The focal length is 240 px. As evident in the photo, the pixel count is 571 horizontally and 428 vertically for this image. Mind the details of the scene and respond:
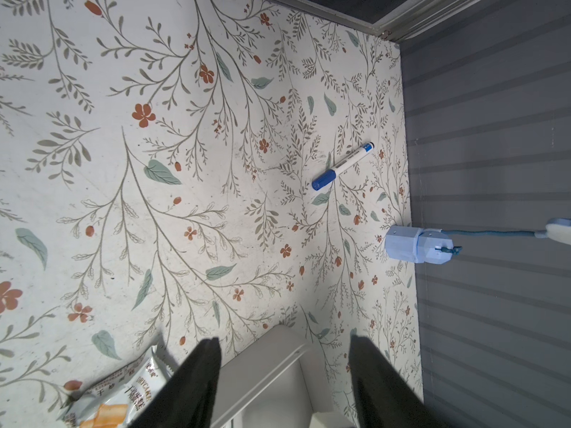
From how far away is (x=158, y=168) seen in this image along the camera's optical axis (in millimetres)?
220

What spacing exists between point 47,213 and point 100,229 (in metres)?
0.034

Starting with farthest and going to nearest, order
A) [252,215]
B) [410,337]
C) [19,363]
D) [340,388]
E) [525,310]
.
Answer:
[410,337] → [525,310] → [340,388] → [252,215] → [19,363]

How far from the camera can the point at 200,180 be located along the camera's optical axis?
24.4 centimetres

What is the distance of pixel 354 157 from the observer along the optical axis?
1.213 feet

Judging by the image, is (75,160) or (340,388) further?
(340,388)

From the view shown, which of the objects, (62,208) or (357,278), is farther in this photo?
(357,278)

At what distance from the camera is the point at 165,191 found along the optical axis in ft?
0.737

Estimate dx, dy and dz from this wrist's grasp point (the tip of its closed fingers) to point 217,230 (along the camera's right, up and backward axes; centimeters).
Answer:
(-7.2, 3.4, -16.1)

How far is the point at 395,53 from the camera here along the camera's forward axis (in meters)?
0.452

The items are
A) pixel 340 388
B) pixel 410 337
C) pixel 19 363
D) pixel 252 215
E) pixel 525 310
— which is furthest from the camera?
pixel 410 337

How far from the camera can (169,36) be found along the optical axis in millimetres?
223

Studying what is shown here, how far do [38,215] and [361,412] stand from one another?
0.774 ft

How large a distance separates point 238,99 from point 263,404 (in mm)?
343

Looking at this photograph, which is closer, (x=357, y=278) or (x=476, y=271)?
(x=357, y=278)

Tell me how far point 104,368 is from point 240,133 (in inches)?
9.55

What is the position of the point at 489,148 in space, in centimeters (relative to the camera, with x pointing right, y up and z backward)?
(35.1, 10.6, -42.1)

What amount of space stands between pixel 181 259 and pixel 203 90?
0.529 ft

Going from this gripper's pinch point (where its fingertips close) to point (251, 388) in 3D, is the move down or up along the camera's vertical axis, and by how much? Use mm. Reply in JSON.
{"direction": "down", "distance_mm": 107}

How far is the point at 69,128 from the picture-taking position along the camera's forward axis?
182mm

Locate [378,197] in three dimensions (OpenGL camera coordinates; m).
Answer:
(0.166, 0.028, -0.435)

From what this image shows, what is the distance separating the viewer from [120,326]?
0.207 meters

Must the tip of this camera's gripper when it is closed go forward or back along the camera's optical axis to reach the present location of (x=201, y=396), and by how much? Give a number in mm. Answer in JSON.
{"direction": "back", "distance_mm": 19}

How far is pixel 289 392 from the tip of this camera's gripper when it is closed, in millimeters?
285

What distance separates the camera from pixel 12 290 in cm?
16.7

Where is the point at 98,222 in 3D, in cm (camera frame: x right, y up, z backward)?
(-15.5, -0.6, -19.5)

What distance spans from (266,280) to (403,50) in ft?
1.671
